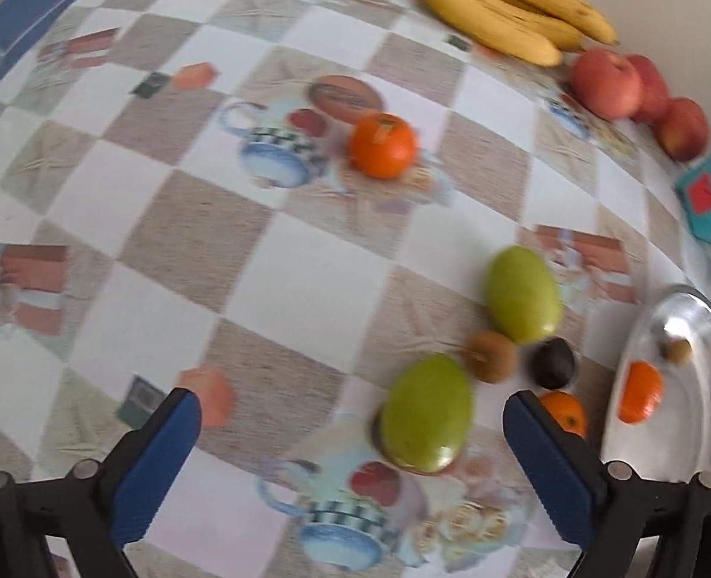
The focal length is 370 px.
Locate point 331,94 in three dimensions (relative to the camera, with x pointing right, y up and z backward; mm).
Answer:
(-15, 125, -213)

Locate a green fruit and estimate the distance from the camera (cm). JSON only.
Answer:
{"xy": [426, 412], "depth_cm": 14.0}

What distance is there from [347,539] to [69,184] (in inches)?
9.77

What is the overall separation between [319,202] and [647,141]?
0.377 metres

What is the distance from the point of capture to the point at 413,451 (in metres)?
0.137

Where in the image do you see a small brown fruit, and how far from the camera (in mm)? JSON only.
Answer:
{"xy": [492, 355], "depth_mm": 163}

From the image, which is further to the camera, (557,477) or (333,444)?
(333,444)

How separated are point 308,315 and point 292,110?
0.417 ft

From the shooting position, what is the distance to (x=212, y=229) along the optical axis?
0.577 ft

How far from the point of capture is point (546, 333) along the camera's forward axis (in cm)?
16.5

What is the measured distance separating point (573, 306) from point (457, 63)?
20.1 cm

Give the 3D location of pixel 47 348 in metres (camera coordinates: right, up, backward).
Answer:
(-0.161, -0.032, -0.141)

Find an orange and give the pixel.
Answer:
(564,412)

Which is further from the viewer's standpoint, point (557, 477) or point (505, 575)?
point (505, 575)

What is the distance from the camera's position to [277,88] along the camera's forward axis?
20.7 centimetres

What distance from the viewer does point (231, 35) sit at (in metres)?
0.213

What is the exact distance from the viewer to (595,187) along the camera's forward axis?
23.7 centimetres

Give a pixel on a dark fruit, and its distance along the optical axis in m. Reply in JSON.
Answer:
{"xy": [554, 362], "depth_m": 0.170}

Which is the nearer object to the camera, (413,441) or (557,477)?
(557,477)

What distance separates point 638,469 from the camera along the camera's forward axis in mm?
184

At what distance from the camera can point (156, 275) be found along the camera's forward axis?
0.538 feet
